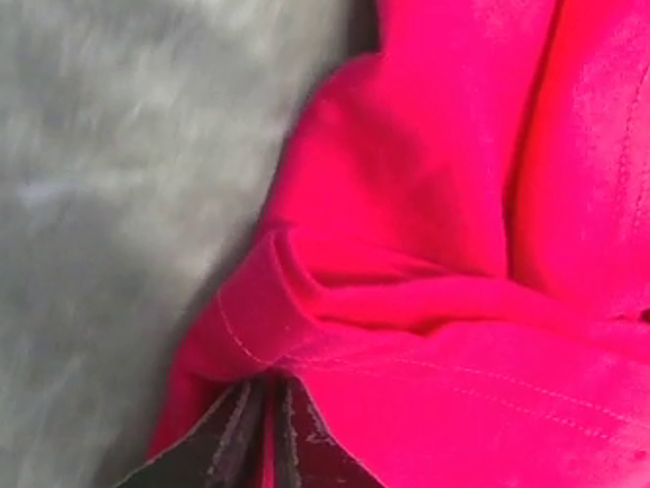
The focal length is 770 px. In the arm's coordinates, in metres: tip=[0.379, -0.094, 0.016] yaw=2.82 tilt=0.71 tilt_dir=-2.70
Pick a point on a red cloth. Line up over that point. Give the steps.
Red cloth: at (617, 166)
Going straight down, the gripper lands at: (250, 376)
Error right in the image ≈ 0.076 m
Error up in the image ≈ 0.038 m
Image right, in the arm's axes = (cos(yaw), sin(yaw)) = (cos(2.82), sin(2.82)) = (-0.949, 0.316)
Image up, in the arm's axes = (-sin(yaw), cos(yaw)) = (-0.316, -0.949)
Move = error right × image right + error up × image up = 0.076 × (-0.949, 0.316) + 0.038 × (-0.316, -0.949) = (-0.084, -0.012) m
New position = tip + move = (0.379, -0.094) + (-0.084, -0.012) = (0.295, -0.106) m
Distance to move = √((-0.084)² + (-0.012)²) = 0.085 m
Already lined up (within 0.02 m)? 0.085 ≥ 0.02, so no
